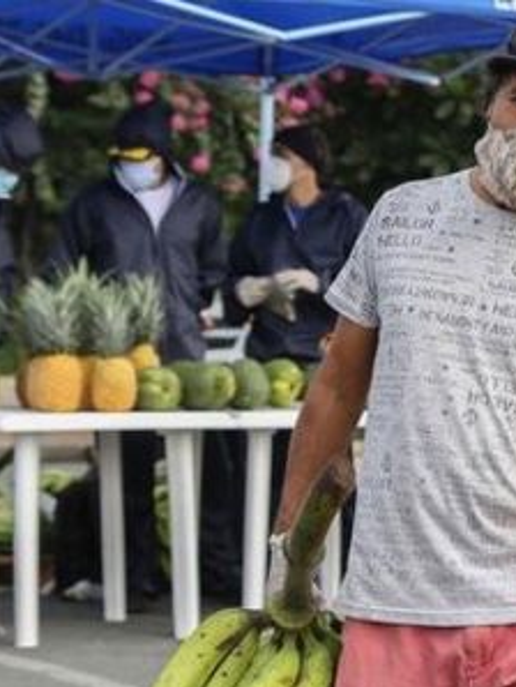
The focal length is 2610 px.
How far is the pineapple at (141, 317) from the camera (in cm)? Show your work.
Edges: (136, 274), (144, 370)
Actual size ~ 36.1 cm
Size in pixels = sqrt((144 - 136)**2 + (370 - 274)**2) = 96 px
Distance from the camera = focal length * actual size / size in pixels = 2610 * 36.1 / 96 = 981.5 cm
